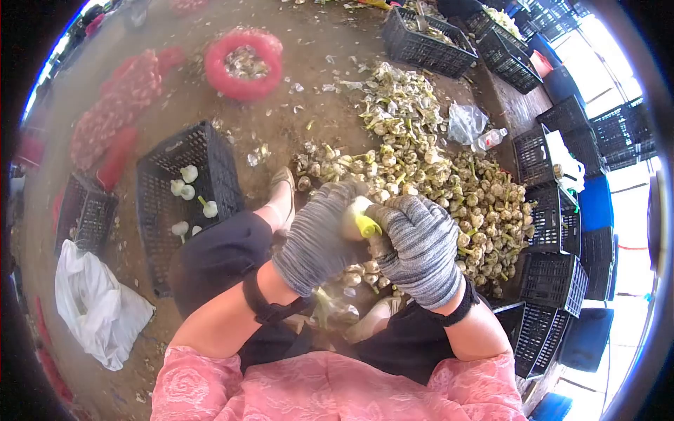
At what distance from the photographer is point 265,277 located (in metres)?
0.213

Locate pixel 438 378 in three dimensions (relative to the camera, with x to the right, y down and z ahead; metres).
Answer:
(0.187, 0.285, 0.283)

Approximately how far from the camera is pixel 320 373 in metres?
0.258

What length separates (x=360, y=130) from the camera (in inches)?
28.91

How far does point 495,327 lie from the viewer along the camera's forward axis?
0.208 metres

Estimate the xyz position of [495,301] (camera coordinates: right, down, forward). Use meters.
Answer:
(0.717, 0.356, 0.729)

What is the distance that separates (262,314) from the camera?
206mm

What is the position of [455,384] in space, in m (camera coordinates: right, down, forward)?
(0.171, 0.231, 0.205)

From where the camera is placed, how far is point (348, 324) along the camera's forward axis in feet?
2.060

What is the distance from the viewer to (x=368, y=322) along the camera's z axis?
57.0cm

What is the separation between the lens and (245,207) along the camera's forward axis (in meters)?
0.644

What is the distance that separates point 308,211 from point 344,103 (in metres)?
0.698

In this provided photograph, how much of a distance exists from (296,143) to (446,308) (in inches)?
26.42

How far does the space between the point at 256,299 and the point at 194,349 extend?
117 mm

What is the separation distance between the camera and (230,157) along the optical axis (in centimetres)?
64.7
